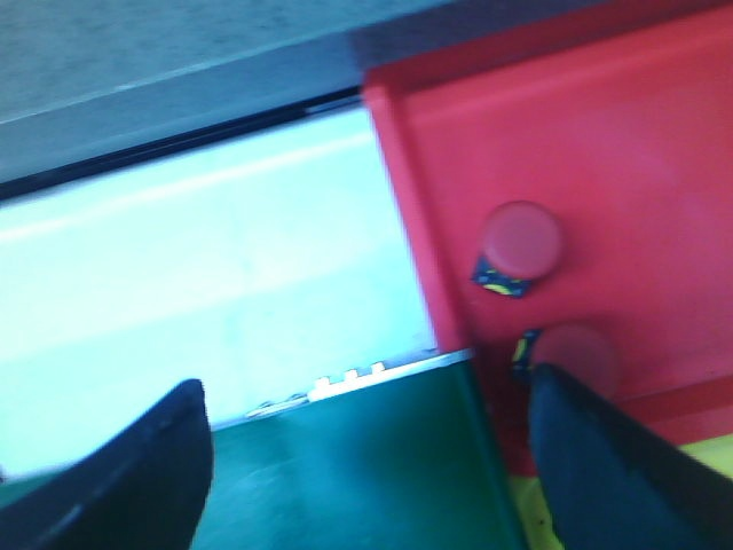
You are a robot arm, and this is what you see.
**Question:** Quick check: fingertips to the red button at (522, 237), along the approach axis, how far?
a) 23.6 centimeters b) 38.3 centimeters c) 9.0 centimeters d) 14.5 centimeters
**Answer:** d

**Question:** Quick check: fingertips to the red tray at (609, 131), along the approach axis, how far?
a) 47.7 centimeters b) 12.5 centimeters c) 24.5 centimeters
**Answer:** c

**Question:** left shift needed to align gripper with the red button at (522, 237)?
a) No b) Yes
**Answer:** a

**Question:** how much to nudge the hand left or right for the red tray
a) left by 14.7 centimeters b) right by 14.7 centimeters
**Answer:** b

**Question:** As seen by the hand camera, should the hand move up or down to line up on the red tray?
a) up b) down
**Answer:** a

